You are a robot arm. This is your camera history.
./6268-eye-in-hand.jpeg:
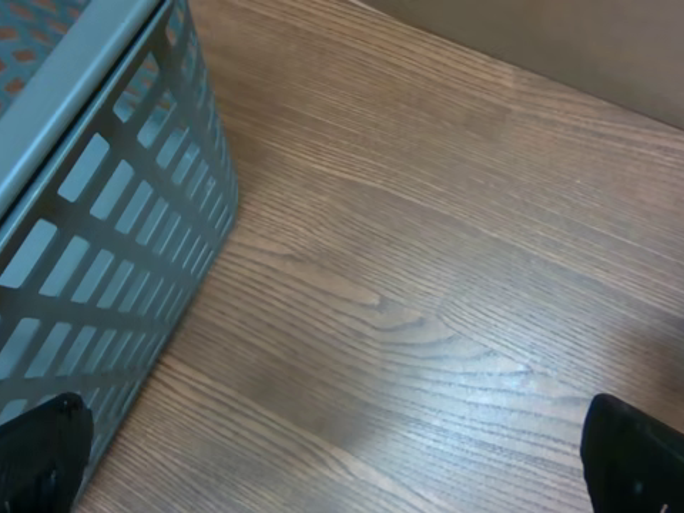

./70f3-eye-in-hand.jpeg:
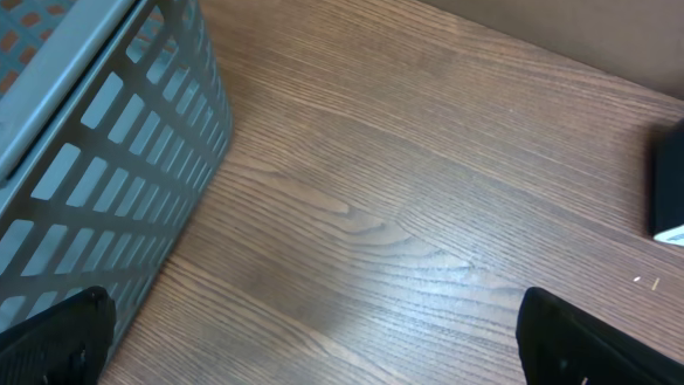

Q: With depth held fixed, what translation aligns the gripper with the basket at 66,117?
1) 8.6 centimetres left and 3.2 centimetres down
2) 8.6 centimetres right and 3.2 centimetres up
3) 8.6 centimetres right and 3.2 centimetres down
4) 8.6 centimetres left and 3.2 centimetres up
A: 4
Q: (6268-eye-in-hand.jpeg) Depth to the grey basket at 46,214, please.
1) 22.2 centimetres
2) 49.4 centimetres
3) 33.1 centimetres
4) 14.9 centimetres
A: 4
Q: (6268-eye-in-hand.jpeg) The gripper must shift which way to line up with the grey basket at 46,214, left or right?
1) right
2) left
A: 2
